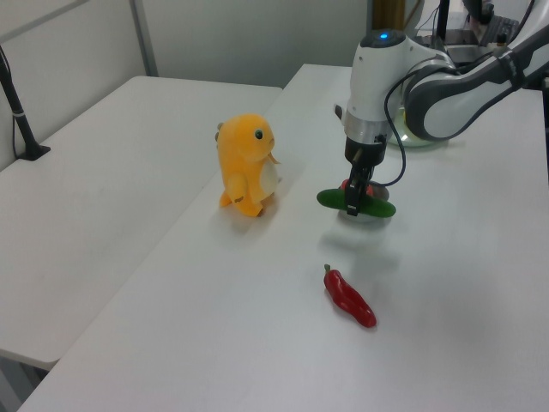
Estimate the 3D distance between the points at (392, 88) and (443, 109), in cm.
10.8
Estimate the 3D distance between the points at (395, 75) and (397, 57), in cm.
3.1
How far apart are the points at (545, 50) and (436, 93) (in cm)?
16.0
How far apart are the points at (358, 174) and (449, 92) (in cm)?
25.0
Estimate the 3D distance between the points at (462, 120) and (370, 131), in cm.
16.4
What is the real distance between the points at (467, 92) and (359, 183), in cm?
28.3
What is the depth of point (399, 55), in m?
0.821
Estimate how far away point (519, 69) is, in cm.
75.5
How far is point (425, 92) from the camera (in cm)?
78.5
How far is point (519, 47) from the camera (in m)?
0.747
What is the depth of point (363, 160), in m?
0.951
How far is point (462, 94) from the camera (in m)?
0.770
